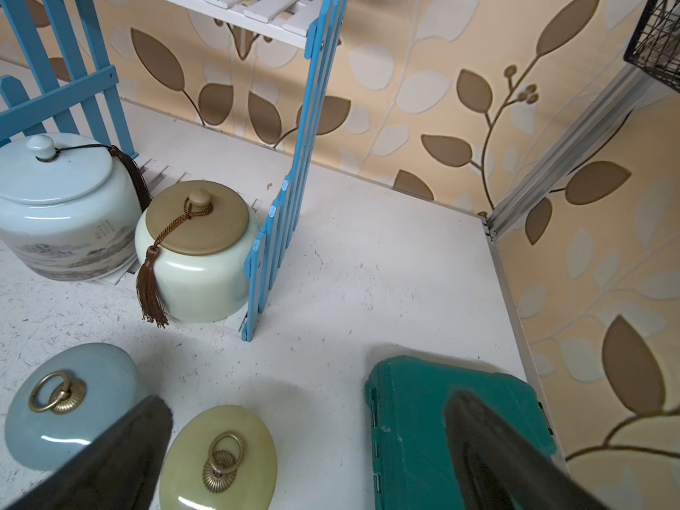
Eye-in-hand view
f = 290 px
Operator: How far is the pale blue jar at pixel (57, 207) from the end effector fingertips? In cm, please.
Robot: 28.9
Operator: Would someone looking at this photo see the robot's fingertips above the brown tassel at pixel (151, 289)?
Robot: no
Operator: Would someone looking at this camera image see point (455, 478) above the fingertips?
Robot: no
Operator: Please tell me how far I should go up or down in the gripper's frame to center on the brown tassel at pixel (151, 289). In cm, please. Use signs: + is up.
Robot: -6.7
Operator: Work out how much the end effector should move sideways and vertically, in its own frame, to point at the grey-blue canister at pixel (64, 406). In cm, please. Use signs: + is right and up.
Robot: [-16.6, -9.1]
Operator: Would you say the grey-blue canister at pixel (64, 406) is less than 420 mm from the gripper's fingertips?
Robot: yes
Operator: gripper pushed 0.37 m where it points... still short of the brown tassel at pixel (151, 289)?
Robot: no
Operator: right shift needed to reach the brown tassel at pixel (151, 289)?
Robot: no
